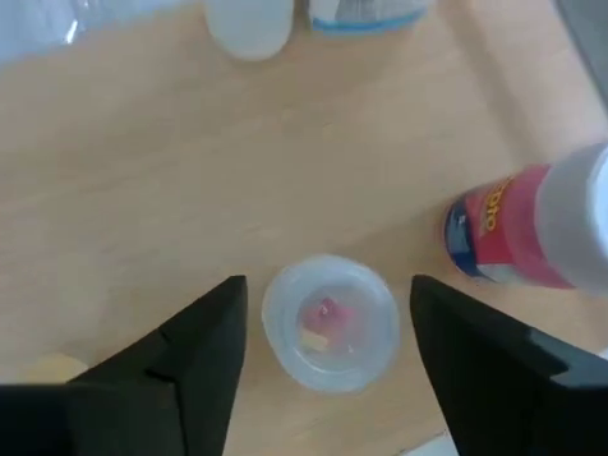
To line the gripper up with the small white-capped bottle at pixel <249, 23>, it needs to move 3 centimeters to the left.
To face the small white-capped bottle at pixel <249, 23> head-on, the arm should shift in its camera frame up.
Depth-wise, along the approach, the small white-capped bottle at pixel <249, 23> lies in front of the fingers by 6 centimeters.
